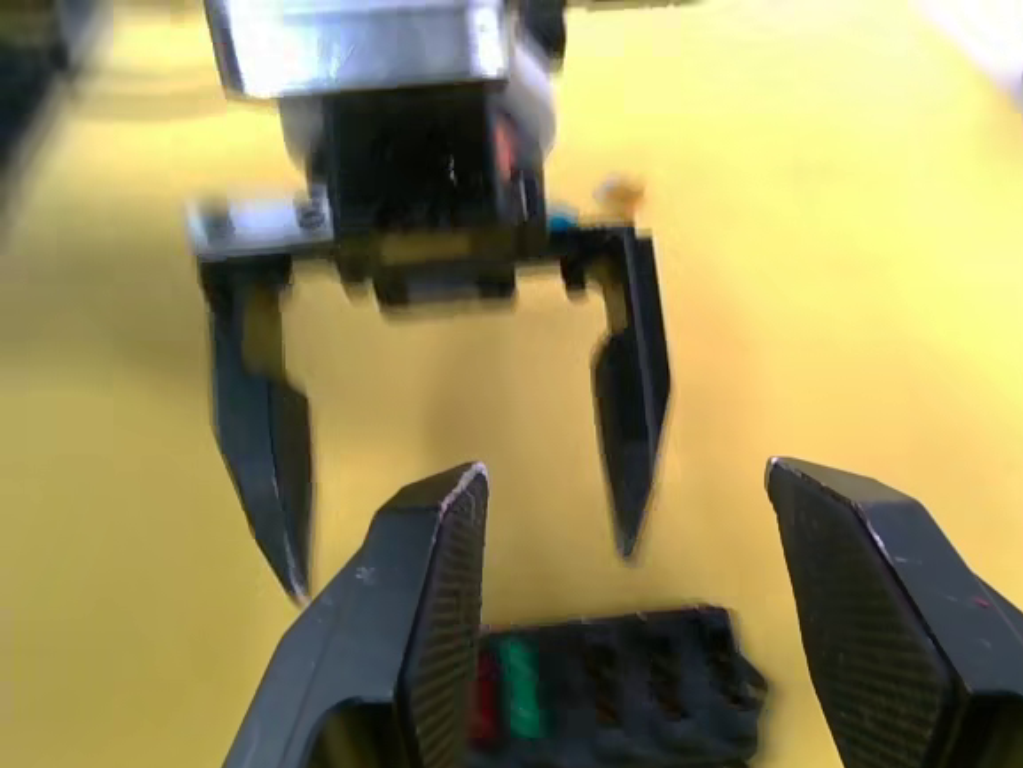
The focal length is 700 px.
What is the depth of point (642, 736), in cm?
17.0
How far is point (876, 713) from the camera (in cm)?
6.9
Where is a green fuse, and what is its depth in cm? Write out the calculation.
Pixel: (518, 660)
Edges: (515, 640), (528, 738)
Size in pixels = sqrt((528 - 515)^2 + (738 - 640)^2) = 99 px
Physical size: about 2.4 cm
Depth = focal length * physical size / size in pixels = 700 * 2.4 / 99 = 17.0 cm
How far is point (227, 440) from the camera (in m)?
0.154
